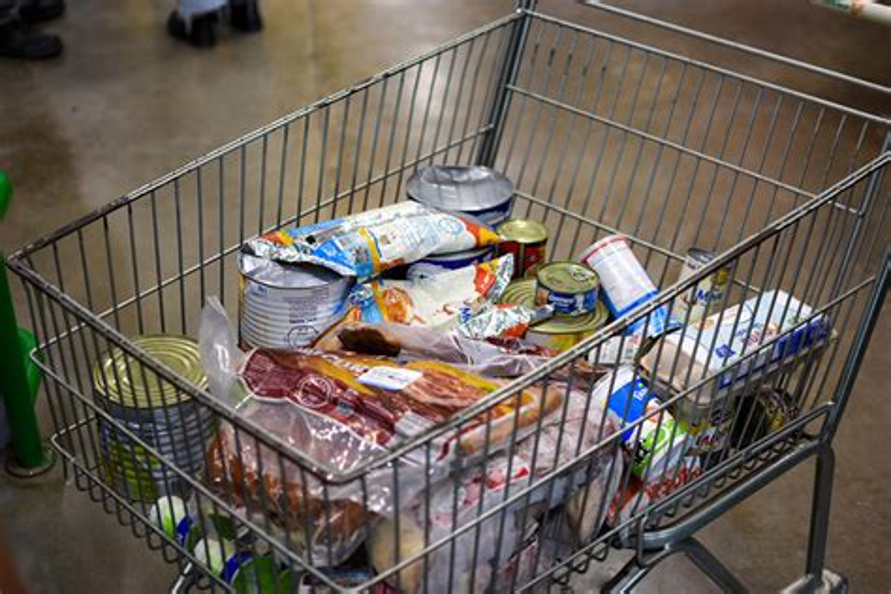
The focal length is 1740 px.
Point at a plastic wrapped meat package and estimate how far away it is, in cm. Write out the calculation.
Position in the image: (344, 433)
Edges: (220, 433), (559, 406)
Span in the image = √((559 - 220)² + (433 - 406)²) = 340 px
Actual span ≈ 39.2 cm
Depth = focal length · actual span / span in the image = 1740 · 39.2 / 340 = 200.6 cm
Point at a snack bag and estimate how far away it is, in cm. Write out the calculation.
Position in the image: (375, 239)
Edges: (247, 250), (497, 234)
Span in the image = √((497 - 247)² + (250 - 234)²) = 251 px
Actual span ≈ 34.6 cm
Depth = focal length · actual span / span in the image = 1740 · 34.6 / 251 = 239.9 cm
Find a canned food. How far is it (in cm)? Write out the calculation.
Position in the image: (151, 416)
Edges: (149, 499), (153, 335)
Span in the image = √((153 - 149)² + (499 - 335)²) = 164 px
Actual span ≈ 20.0 cm
Depth = focal length · actual span / span in the image = 1740 · 20.0 / 164 = 212.2 cm
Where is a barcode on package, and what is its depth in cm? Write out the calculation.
Position in the image: (390, 376)
Edges: (359, 378), (422, 375)
Span in the image = √((422 - 359)² + (378 - 375)²) = 63 px
Actual span ≈ 7.4 cm
Depth = focal length · actual span / span in the image = 1740 · 7.4 / 63 = 204.4 cm
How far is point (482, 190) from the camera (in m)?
2.644
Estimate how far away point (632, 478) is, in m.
2.194
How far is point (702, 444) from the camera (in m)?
2.252
